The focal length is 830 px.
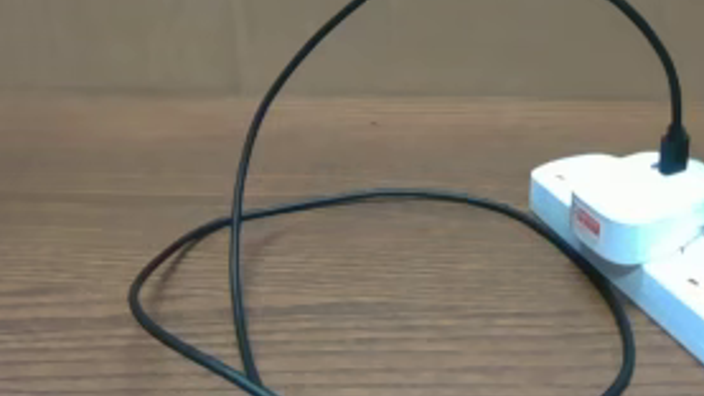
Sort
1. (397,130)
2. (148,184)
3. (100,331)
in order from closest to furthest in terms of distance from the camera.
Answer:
(100,331)
(148,184)
(397,130)

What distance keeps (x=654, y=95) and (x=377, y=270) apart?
0.293 m

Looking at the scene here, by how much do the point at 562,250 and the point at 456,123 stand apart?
0.543 feet

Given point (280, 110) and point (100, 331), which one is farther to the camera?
point (280, 110)

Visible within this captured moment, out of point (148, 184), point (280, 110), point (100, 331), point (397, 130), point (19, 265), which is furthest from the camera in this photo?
point (280, 110)

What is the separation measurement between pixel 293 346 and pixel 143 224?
0.475ft

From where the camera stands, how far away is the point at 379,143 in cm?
55.8

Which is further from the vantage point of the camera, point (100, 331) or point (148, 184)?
point (148, 184)

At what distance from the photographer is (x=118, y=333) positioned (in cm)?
40.2

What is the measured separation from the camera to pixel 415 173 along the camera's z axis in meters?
0.521

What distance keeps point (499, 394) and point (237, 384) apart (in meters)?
0.109

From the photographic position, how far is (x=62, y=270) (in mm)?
448

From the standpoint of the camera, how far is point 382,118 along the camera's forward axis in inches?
23.39

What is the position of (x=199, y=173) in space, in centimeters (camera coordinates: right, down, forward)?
(-9.7, -1.6, 53.4)

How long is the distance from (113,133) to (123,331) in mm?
227

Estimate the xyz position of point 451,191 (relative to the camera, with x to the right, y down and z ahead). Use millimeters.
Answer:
(60, -5, 499)

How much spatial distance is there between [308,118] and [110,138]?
0.140 meters

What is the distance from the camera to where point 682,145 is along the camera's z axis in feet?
1.305

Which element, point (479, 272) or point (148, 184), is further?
point (148, 184)

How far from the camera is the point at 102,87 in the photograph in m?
0.664

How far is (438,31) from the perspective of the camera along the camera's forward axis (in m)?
0.603

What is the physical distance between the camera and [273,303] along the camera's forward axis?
415mm

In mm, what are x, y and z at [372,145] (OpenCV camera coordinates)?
(14, -36, 559)
